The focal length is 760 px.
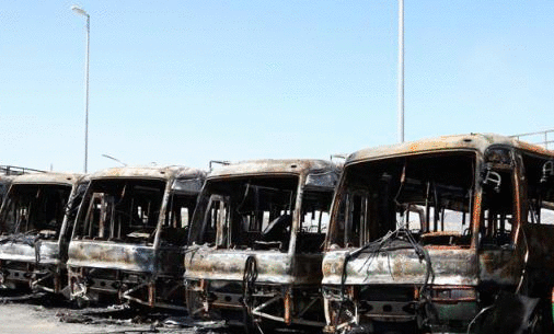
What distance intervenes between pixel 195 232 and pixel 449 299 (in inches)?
204

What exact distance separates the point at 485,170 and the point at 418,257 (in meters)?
1.25

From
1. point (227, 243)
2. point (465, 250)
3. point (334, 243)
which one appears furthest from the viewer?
point (227, 243)

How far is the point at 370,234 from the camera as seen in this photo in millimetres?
10740

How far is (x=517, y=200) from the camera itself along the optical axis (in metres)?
8.68

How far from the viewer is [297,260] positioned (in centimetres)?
1078

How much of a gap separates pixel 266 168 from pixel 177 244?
277 centimetres

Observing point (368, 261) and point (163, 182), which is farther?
point (163, 182)

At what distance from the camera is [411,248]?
8787 millimetres

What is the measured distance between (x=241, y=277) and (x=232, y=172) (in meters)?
1.86

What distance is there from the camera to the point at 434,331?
8499mm

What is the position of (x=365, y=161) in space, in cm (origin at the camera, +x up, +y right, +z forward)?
(7, 115, 991)

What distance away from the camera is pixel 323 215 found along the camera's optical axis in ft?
40.7

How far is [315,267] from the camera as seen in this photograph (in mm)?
11025

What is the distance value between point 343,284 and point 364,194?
1.86 m

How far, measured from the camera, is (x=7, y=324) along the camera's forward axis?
12.4m

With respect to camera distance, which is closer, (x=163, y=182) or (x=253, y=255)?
(x=253, y=255)

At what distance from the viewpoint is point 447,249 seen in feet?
28.1

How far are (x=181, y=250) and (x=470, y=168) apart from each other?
554 cm

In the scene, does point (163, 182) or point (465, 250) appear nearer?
point (465, 250)

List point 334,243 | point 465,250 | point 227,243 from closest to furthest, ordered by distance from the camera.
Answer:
point 465,250, point 334,243, point 227,243

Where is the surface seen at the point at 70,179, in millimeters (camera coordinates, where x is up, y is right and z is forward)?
(-250, -4214, 15657)

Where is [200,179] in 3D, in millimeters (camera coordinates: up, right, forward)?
(-219, -1370, 13742)
